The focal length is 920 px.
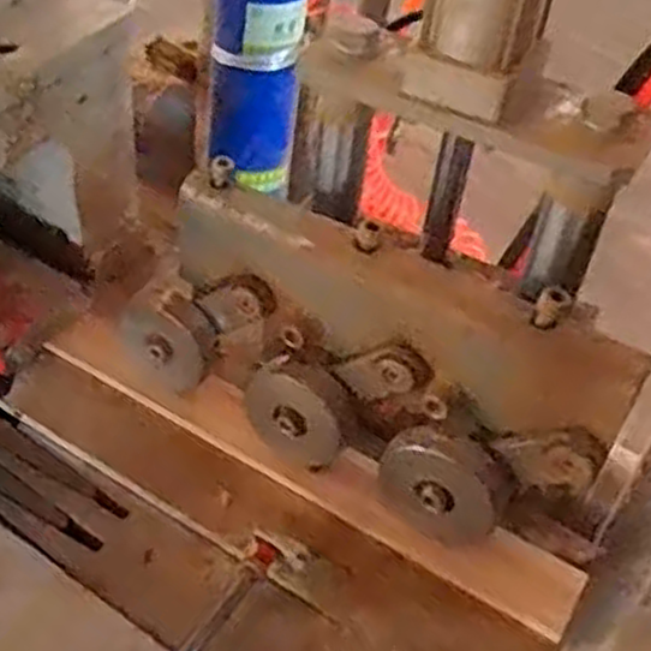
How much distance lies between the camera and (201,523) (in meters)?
0.623

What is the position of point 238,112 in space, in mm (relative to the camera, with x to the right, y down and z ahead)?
(-156, -379, 1608)

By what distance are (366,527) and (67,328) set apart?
0.276 m

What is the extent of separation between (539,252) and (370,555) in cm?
21.8

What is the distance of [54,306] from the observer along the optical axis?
0.708m

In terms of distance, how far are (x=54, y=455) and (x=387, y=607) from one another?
25.3 centimetres

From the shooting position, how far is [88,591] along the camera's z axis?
58.2cm

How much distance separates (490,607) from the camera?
588 mm

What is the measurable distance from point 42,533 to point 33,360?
13.5cm

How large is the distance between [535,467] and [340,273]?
0.518ft

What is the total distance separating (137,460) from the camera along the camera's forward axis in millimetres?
651

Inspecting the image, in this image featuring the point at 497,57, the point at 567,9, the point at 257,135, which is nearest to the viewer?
the point at 497,57

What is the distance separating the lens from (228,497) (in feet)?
2.065

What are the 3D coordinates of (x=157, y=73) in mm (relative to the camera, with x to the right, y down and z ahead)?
(-344, -518, 1831)

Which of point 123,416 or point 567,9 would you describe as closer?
point 123,416

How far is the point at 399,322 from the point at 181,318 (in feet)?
0.548

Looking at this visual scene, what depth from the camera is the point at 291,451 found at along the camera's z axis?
2.048ft

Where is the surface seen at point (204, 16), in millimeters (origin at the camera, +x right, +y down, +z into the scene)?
(-237, -609, 1757)

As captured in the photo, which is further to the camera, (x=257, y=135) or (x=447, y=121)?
(x=257, y=135)

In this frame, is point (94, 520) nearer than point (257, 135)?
Yes

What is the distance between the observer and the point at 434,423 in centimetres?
57.8

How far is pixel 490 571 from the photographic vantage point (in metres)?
0.587

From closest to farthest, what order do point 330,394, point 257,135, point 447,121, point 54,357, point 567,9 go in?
point 447,121, point 330,394, point 54,357, point 567,9, point 257,135
